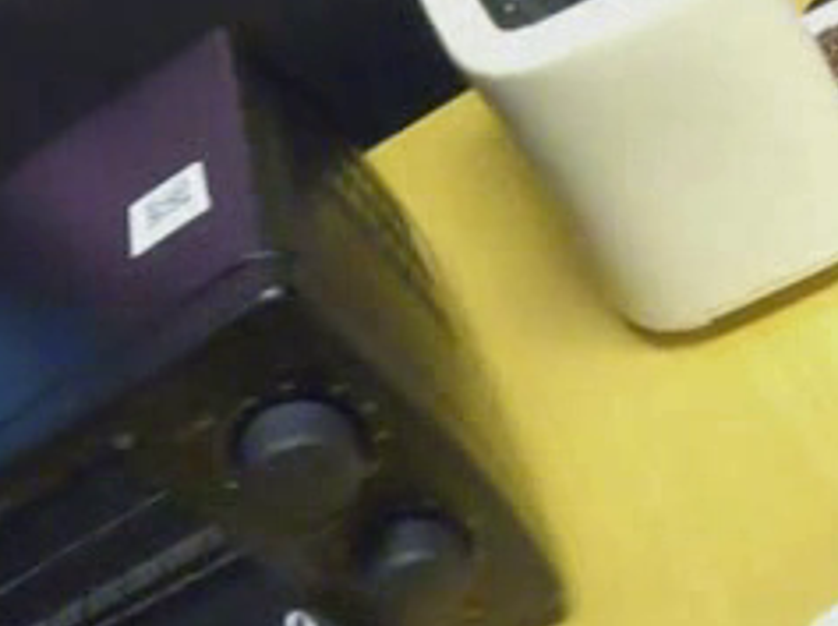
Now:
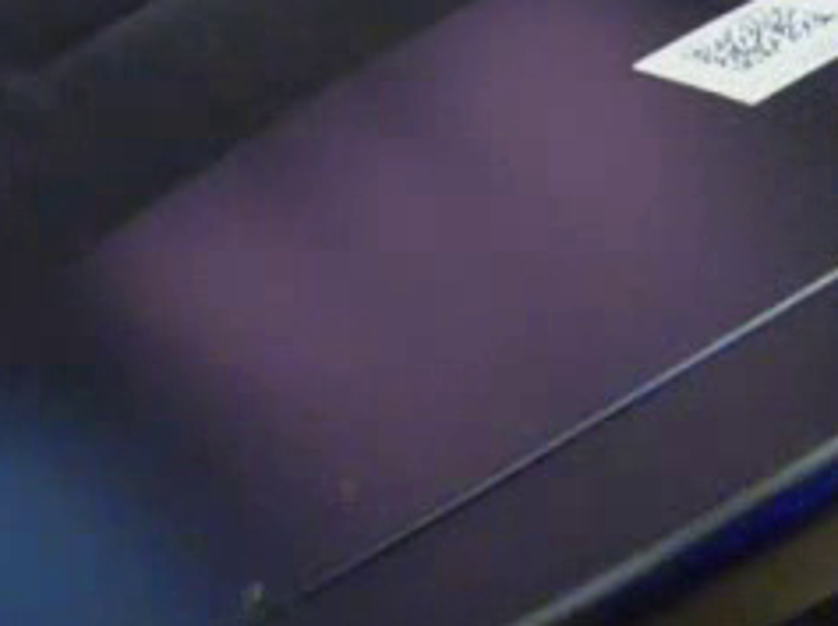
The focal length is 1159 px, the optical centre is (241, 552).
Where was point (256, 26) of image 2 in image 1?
out of view
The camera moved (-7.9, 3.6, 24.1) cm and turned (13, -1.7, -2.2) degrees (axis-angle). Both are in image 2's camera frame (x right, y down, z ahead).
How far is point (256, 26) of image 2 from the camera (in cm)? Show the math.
Match in image 1: out of view, so can't triangulate
Depth: about 53.8 cm
